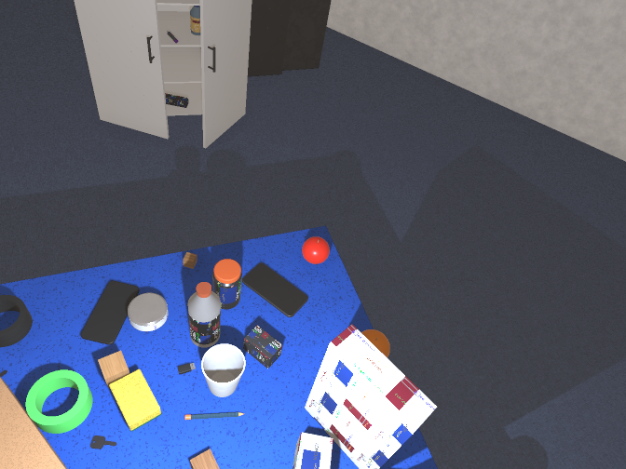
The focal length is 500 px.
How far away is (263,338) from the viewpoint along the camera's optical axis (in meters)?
1.095

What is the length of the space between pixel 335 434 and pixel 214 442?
24.3 centimetres

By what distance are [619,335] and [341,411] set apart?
68.70 inches

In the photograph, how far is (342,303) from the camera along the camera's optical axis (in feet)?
4.089

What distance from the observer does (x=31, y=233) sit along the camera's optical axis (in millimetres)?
2003

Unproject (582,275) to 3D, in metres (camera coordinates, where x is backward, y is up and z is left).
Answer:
(-2.311, -0.194, -1.261)

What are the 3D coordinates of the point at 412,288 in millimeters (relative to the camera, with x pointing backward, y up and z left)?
(-2118, -229, -423)

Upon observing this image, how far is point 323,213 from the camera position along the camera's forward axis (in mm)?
2308

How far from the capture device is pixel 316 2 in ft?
8.870

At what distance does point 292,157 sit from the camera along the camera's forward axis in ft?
8.245

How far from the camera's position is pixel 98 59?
2.197 metres

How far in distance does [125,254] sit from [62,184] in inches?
18.91

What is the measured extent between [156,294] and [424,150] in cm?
193.7

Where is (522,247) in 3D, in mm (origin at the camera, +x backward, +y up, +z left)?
(-2368, -61, -1000)

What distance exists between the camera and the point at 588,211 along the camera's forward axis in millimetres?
2603

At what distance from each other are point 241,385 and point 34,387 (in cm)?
40.0

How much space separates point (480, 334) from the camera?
202.3 cm

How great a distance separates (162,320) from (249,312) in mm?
198
